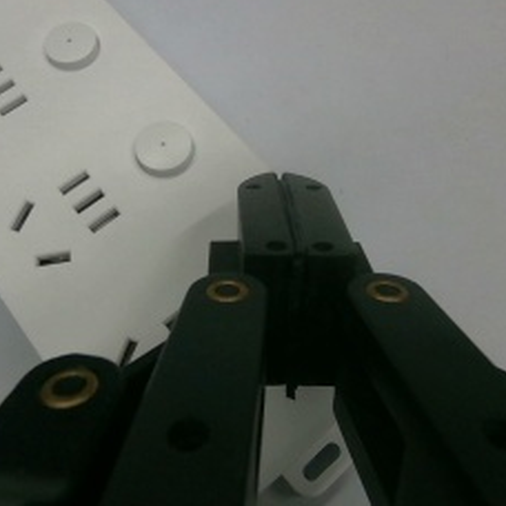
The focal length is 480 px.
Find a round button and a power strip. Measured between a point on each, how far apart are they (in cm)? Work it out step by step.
Round button: at (163, 143), depth ~ 12.0 cm
Power strip: at (81, 165), depth ~ 11.9 cm
Gap across the image ~ 2.1 cm
Depth gap = 12.0 - 11.9 = 0.1 cm
Total distance = sqrt(gap across the image**2 + depth gap**2) = sqrt(2.1**2 + 0.1**2) = 2.1 cm
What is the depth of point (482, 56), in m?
0.17
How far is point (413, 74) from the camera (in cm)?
16.7
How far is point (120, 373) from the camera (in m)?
0.07
